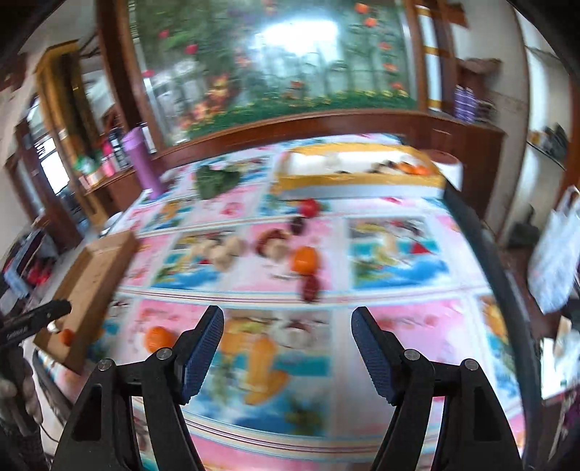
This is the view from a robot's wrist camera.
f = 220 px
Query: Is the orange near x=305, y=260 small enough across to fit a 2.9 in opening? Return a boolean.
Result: true
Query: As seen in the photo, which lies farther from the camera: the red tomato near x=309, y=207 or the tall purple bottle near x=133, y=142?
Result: the tall purple bottle
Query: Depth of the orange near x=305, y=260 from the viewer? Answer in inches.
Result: 9.8 in
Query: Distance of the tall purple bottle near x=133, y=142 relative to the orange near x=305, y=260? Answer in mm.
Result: 572 mm
